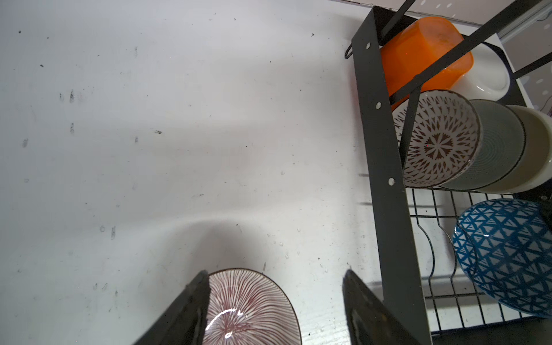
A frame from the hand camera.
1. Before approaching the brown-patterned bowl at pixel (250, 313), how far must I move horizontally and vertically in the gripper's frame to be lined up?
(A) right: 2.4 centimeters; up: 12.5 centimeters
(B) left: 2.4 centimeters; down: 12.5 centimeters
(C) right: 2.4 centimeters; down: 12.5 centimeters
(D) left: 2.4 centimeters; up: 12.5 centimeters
B
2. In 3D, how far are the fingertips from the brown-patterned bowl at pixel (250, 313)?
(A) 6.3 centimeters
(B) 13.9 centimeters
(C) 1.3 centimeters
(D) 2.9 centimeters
B
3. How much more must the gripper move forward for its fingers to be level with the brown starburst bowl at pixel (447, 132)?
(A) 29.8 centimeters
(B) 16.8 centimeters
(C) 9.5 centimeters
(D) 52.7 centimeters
B
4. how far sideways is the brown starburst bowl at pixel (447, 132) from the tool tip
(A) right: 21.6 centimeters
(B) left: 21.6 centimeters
A
